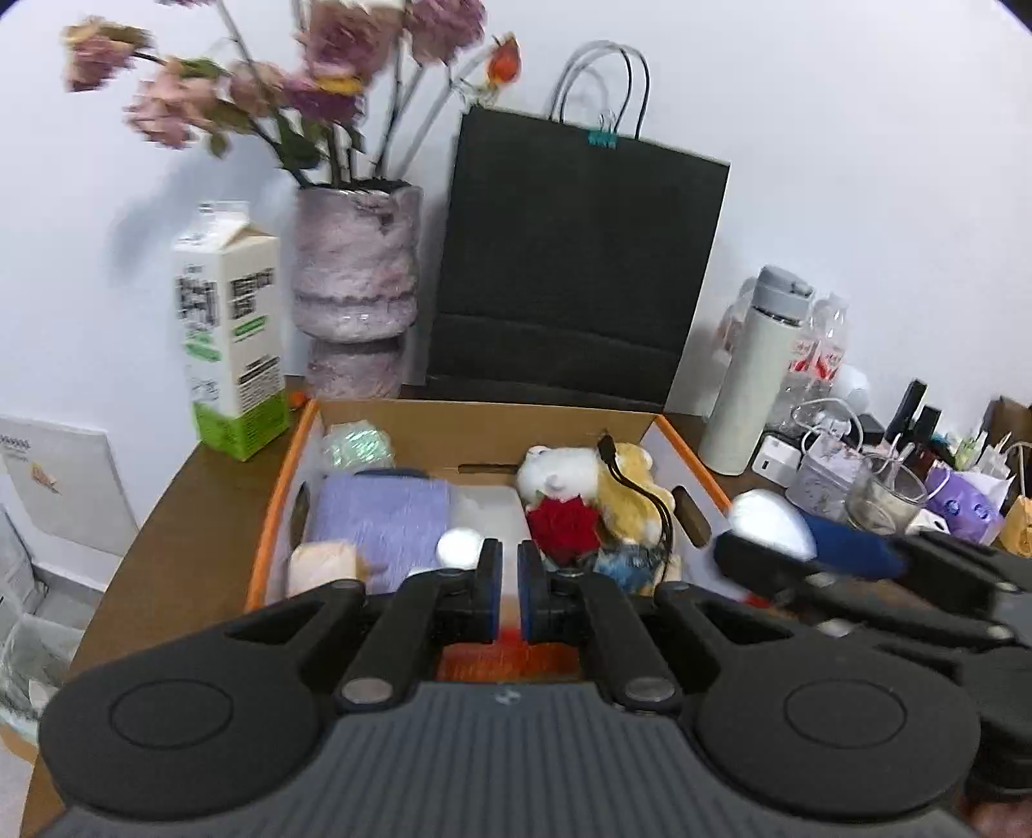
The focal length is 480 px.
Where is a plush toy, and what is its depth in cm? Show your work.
Location: (549, 472)
Edges: (516, 477), (598, 477)
Apparent span = 598 - 516 = 82 px
True span ≈ 6.8 cm
Depth = focal length · true span / apparent span = 480 · 6.8 / 82 = 39.8 cm
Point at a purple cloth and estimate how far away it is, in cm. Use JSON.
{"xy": [395, 519], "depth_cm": 30.8}
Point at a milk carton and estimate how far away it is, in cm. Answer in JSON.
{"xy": [224, 257], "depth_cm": 30.0}
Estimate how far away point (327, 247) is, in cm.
37.9
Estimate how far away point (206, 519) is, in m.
0.331
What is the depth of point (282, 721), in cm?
4.8
